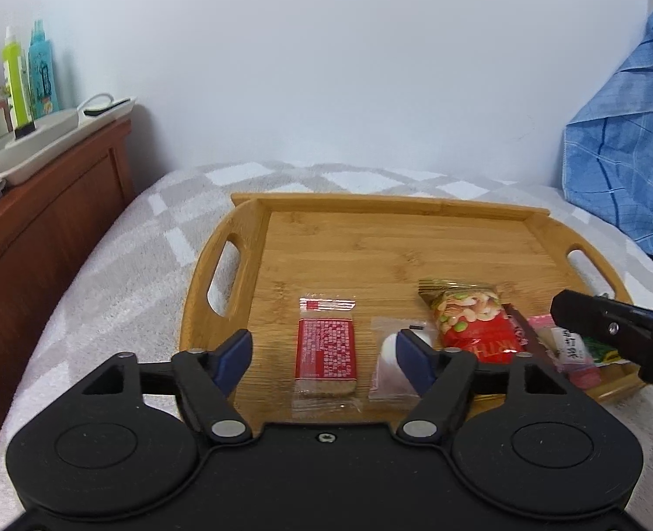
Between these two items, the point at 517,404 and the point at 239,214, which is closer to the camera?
the point at 517,404

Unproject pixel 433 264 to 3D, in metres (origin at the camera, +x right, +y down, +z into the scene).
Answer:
(0.094, 0.000, 0.275)

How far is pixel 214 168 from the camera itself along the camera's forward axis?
492 millimetres

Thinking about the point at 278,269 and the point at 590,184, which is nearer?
the point at 278,269

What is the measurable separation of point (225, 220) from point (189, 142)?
336 millimetres

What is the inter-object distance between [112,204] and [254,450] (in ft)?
1.537

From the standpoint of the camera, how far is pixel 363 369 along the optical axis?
0.191 metres

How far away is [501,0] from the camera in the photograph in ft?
1.130

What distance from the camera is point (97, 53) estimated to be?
372 mm

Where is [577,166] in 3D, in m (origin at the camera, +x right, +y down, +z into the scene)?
(0.491, -0.188, 0.478)

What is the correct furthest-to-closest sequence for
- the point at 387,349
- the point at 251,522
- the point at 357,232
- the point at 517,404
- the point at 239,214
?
the point at 357,232, the point at 239,214, the point at 387,349, the point at 517,404, the point at 251,522

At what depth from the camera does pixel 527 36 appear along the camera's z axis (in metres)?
0.381

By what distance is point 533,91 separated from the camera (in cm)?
44.6

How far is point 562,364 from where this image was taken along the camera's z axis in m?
0.165

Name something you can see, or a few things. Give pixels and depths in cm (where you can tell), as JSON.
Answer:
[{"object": "white sweet", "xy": [388, 365]}, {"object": "wooden cabinet", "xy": [43, 224]}, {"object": "bamboo tray", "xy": [397, 241], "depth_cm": 30.0}, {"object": "red nut bag", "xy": [471, 321], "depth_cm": 18.0}, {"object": "red cracker packet", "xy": [326, 352], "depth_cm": 19.3}]

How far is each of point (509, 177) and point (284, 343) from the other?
56.8cm

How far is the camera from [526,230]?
330mm

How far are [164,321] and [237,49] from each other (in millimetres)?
418
